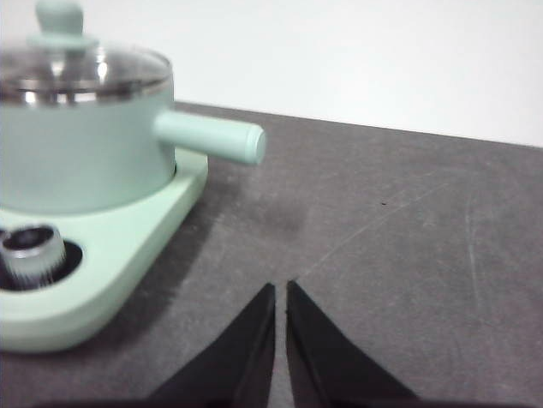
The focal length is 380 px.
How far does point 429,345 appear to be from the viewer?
10.88 inches

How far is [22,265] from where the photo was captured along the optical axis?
0.218 metres

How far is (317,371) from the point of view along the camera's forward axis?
0.074 meters

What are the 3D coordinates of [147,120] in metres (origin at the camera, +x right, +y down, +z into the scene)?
(-0.091, -0.062, 0.287)

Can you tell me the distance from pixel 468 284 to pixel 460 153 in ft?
1.118

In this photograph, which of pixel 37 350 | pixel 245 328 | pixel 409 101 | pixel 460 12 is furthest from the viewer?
pixel 409 101

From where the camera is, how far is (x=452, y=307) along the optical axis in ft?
1.019

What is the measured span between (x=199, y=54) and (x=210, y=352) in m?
0.701

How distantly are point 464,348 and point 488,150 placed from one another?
0.470 metres

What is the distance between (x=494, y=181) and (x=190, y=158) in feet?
1.368

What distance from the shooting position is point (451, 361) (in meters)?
0.266

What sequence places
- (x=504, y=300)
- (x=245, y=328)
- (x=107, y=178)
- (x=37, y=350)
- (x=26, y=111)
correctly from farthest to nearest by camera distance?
1. (x=504, y=300)
2. (x=107, y=178)
3. (x=26, y=111)
4. (x=37, y=350)
5. (x=245, y=328)

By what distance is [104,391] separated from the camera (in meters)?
0.230

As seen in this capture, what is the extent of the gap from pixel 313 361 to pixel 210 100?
2.325 feet

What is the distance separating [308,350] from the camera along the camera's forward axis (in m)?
0.082

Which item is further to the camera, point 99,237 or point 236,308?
point 236,308

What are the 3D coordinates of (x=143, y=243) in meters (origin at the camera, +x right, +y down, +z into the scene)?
(-0.087, 0.027, 0.266)

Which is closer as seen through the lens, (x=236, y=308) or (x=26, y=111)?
(x=26, y=111)

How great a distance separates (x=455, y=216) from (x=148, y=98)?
349 mm

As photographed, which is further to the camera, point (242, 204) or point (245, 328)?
point (242, 204)

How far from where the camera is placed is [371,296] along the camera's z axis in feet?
1.034

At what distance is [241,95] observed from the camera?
0.723 metres

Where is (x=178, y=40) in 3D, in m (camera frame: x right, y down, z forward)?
(-0.166, -0.293, 0.698)
